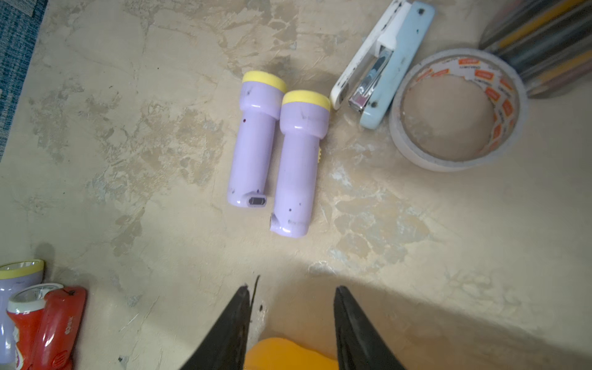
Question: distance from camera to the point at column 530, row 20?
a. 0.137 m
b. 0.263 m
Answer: a

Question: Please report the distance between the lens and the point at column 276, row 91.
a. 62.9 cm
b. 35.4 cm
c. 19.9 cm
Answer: c

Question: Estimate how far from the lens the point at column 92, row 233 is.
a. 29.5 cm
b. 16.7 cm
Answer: a

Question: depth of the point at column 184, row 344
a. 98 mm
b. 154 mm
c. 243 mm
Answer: c

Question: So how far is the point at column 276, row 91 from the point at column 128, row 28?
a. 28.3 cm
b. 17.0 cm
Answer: a

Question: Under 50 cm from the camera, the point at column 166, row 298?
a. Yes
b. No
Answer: a

